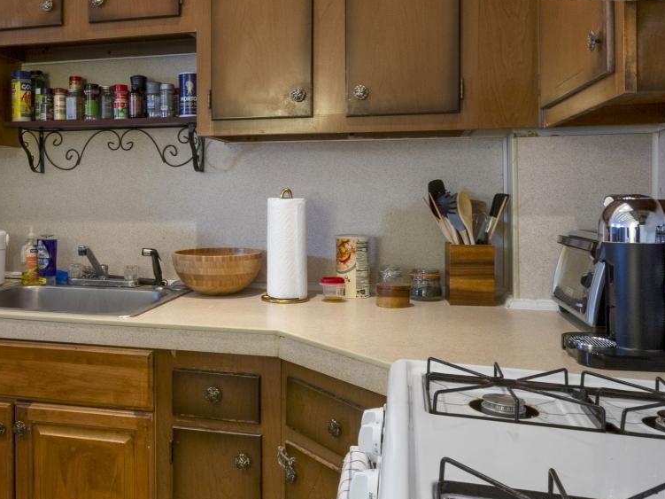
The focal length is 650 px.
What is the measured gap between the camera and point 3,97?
7.39ft

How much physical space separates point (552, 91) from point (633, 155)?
1.51 ft

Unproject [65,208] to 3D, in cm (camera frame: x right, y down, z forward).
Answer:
(-103, -15, 236)

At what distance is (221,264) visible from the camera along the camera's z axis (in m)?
2.05

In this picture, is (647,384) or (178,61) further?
(178,61)

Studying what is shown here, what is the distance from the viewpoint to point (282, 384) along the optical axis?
1.66 m

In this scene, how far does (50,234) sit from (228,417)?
1.17m

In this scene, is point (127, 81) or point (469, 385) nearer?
point (469, 385)

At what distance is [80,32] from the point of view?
1991 millimetres

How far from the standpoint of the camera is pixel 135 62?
7.50 feet

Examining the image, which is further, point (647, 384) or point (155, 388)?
point (155, 388)

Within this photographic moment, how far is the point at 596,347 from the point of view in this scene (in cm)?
141

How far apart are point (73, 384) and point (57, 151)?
3.49 feet

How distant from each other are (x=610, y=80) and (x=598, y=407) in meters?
0.65

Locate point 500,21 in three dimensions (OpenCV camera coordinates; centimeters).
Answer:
(45, -64, 189)

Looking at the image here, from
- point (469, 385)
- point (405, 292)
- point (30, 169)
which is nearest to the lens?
point (469, 385)

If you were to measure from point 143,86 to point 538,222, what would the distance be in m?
1.35

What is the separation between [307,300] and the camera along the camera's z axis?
2.05 m

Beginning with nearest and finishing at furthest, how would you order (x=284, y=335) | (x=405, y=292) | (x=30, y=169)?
(x=284, y=335)
(x=405, y=292)
(x=30, y=169)

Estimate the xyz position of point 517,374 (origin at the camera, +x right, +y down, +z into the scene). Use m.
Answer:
(0.30, 0.21, 1.22)

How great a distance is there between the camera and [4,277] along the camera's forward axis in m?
2.31

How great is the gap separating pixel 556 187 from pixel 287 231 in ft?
2.64

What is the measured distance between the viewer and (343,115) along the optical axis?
1.94 metres
